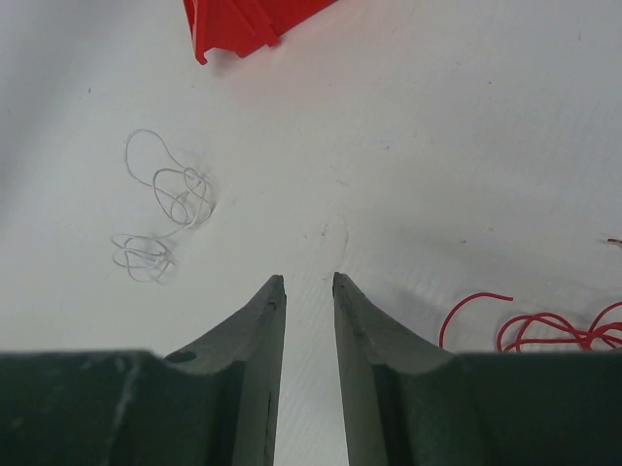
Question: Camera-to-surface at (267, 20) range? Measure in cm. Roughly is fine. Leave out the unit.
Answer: 27

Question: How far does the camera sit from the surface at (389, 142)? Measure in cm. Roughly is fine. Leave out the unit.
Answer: 25

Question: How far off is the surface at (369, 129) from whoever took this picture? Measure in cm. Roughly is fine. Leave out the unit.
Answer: 25

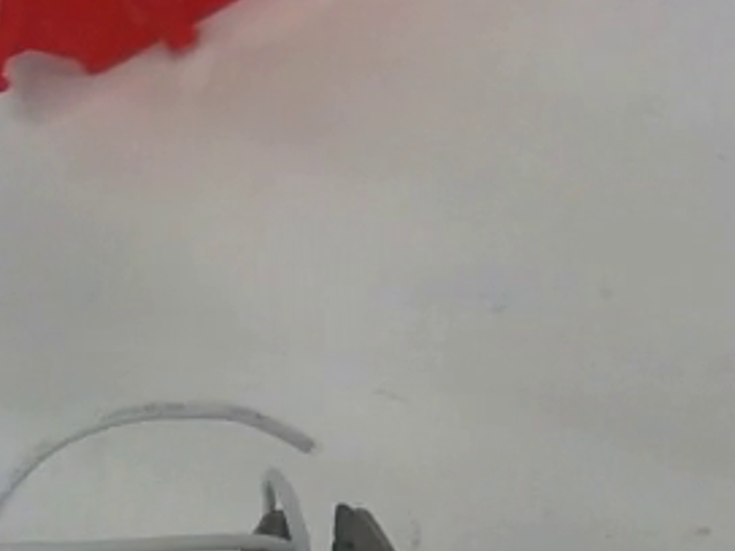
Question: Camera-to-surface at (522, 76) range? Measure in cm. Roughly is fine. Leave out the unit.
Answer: 31

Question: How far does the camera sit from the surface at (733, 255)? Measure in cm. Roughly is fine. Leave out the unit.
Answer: 28

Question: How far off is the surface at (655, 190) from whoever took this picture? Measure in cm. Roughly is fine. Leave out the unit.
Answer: 29

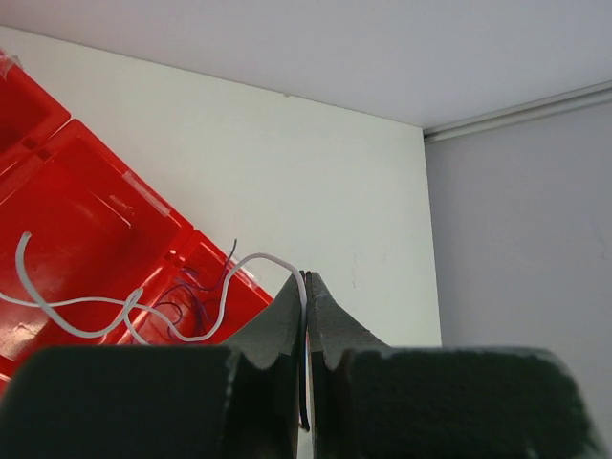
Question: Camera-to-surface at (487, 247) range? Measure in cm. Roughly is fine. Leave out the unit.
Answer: 79

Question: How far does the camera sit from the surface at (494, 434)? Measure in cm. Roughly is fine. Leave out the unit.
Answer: 3

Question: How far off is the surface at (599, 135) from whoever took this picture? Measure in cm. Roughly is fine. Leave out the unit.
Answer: 64

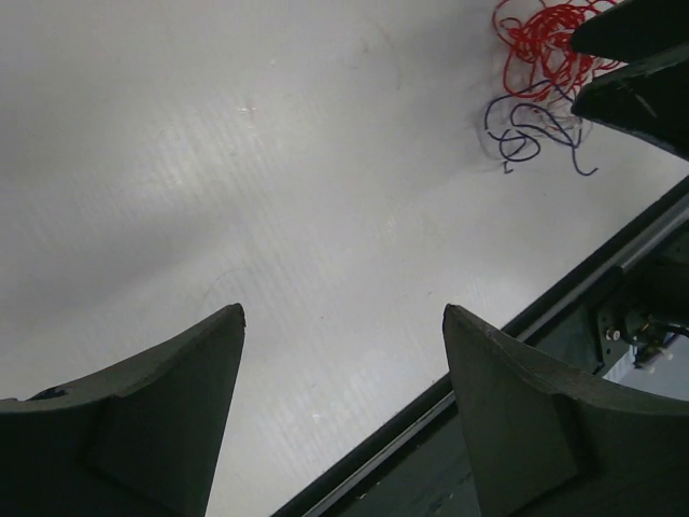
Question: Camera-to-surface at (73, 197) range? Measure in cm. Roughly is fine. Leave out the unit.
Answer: 18

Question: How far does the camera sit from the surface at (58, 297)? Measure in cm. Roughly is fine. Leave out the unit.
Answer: 19

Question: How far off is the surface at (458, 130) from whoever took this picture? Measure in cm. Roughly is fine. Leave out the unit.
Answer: 28

